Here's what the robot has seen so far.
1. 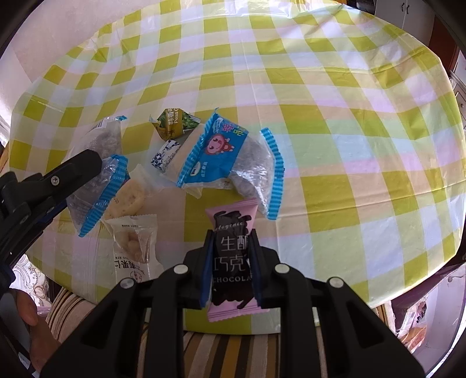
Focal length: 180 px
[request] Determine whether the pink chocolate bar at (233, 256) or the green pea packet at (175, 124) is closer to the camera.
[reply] the pink chocolate bar
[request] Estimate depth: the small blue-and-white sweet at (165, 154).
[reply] 178 millimetres
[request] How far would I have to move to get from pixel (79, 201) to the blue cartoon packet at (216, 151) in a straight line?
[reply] 108 millimetres
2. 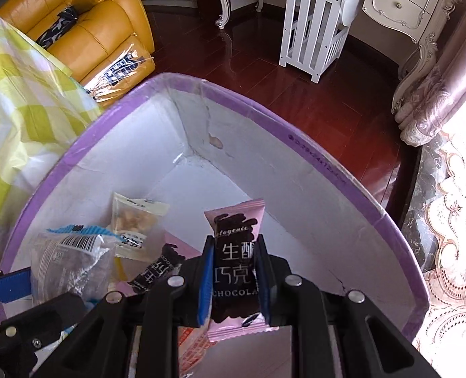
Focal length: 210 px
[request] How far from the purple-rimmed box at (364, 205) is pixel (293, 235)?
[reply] 107 millimetres
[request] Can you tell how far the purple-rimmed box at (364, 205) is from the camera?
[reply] 92 millimetres
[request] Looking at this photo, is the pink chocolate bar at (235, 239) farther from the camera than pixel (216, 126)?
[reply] no
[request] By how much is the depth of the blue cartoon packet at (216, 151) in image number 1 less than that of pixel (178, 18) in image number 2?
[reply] 1070 millimetres
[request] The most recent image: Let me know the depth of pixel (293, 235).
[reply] 192 millimetres
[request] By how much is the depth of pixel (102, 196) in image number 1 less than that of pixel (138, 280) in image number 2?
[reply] 57 millimetres
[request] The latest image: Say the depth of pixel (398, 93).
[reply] 690 millimetres
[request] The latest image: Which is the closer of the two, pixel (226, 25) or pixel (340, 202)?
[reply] pixel (340, 202)
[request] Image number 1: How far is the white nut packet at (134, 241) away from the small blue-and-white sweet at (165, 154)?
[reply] 94 millimetres
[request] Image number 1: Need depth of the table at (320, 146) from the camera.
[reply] 181 millimetres
